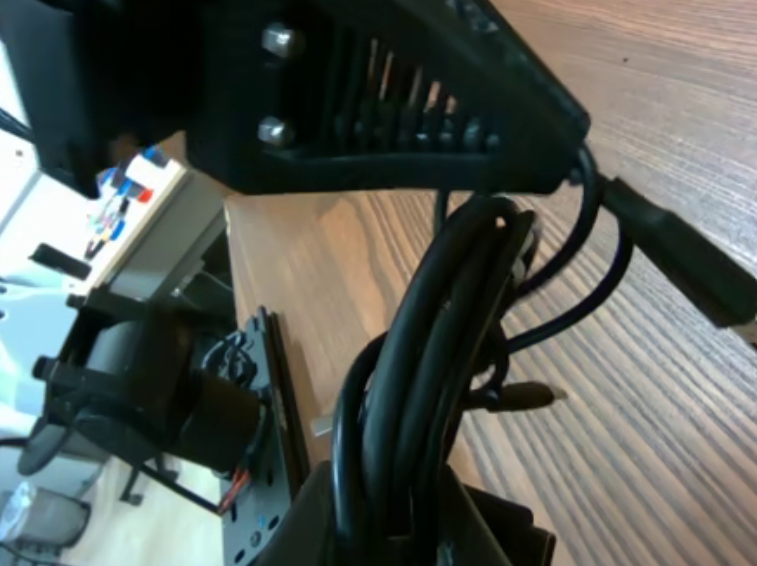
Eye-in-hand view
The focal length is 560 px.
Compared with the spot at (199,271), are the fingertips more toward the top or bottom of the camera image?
bottom
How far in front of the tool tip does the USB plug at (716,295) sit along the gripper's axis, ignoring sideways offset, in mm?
23
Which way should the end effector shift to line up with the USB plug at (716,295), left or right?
right
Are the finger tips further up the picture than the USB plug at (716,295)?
no
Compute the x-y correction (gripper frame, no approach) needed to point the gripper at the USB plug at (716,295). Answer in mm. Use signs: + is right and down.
[61, -26]
